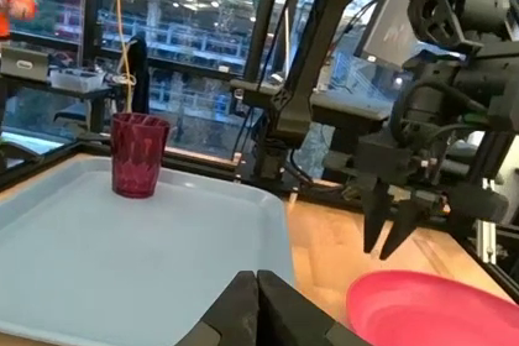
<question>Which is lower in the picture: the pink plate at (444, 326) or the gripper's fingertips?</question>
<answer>The pink plate at (444, 326) is lower in the picture.</answer>
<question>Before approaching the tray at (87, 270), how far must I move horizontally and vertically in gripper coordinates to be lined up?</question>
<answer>Move 14.9 centimeters left and 14.1 centimeters down.</answer>
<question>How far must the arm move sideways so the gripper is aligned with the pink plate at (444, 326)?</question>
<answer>From here, 24.7 centimeters right.</answer>
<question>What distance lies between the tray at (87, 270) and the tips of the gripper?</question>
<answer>Estimated at 35.1 centimeters.</answer>
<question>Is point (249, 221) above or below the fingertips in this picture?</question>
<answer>In the picture, point (249, 221) is above the fingertips.</answer>
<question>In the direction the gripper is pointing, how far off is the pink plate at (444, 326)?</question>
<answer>Looks like 28.6 centimeters.</answer>
